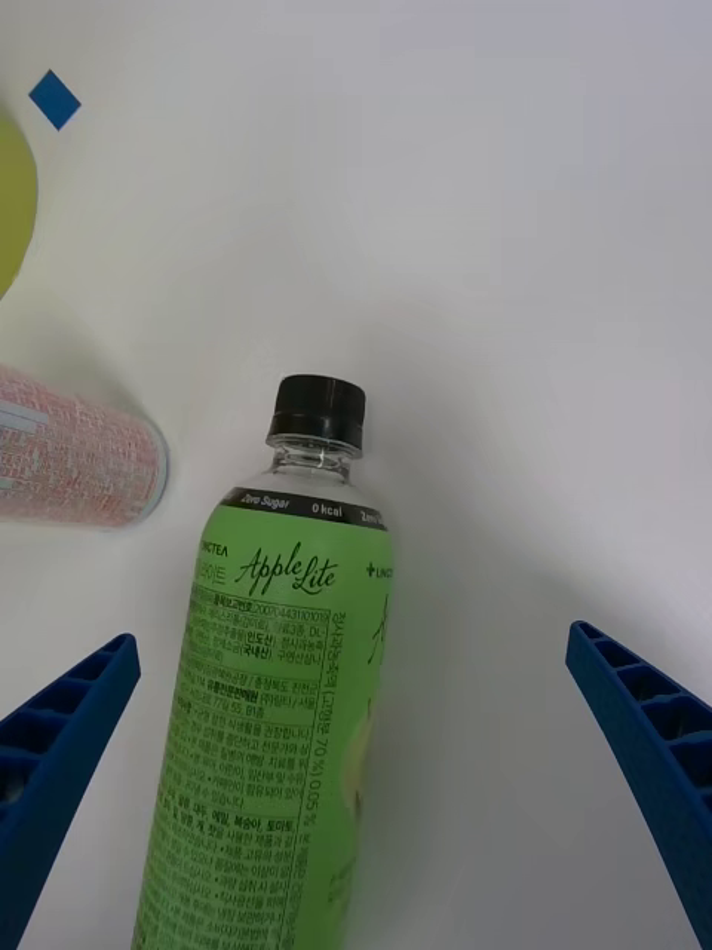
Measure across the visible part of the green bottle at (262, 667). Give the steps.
Physical span ~ 6.0 cm
Edge pixels: (181, 654), (377, 687)
Apparent span = sqrt((377 - 181)**2 + (687 - 654)**2) = 199 px
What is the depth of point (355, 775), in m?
0.17
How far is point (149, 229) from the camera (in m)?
0.28
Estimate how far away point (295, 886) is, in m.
0.15
